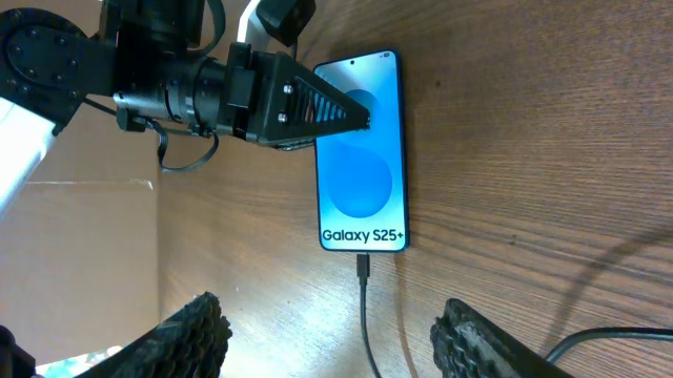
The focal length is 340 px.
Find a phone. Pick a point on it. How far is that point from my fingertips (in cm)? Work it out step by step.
Where the fingertips would meet: pixel (332, 312), depth: about 9.5 cm
Phone: pixel (361, 166), depth: about 27.8 cm
Forward = object depth - fingertip depth = 27.8 - 9.5 = 18.3 cm
Right of the fingertips: about 2.3 cm
Down from the fingertips: about -5.2 cm
Straight-line distance = sqrt(forward^2 + right^2 + down^2) = sqrt(18.3^2 + 2.3^2 + (-5.2)^2) = 19.2 cm
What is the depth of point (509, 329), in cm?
21.0
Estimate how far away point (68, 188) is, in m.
0.750
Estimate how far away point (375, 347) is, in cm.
29.6
